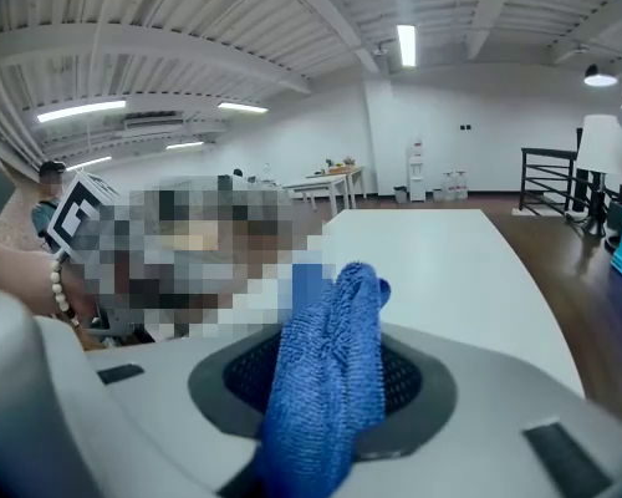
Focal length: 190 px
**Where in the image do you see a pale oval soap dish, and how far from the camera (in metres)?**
not in frame

